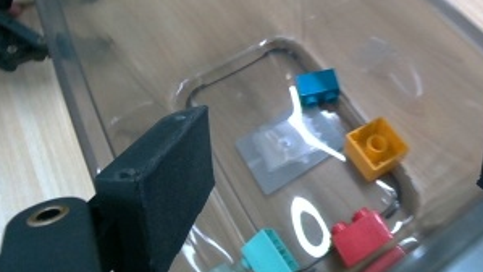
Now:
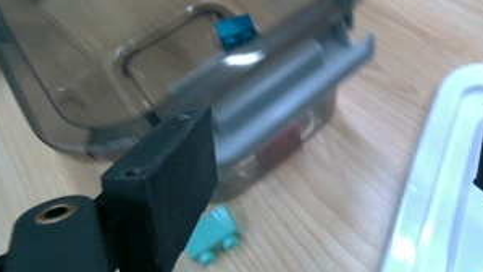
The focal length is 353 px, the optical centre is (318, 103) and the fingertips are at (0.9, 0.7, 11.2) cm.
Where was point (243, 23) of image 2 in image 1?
[326, 79]
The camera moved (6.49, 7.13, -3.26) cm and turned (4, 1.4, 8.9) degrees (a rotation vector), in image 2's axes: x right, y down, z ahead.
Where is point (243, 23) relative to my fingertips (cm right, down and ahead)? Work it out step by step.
Same point in image 1: (326, 79)
Lens distortion: small
Without the rotation = (326, 79) rotated by (-4, -1.4, -8.9) degrees = (316, 103)
Parallax in y = 103 − 23 = 80 px
Pixels from centre = 103 − 103 = 0 px
Depth = (focal length × move down − pixels from centre × move ahead) / parallax = (353 × 7.13 − 0 × (-3.26)) / 80 = (2516.89 − 0) / 80 = 2516.89 / 80 = 31.5 cm
Right of the camera = (x − centre x) × depth / focal length = (243 − 318) × 31.5 / 353 = -6.7 cm
Down from the camera = (y − centre y) × depth / focal length = (23 − 103) × 31.5 / 353 = -7.1 cm
Offset = (right, down, depth) − fingertips = (-6.7, -7.1, 31.5) − (0.9, 0.7, 11.2) = (-7.6, -7.8, 20.3) cm
Is that point where the fingertips would close? no
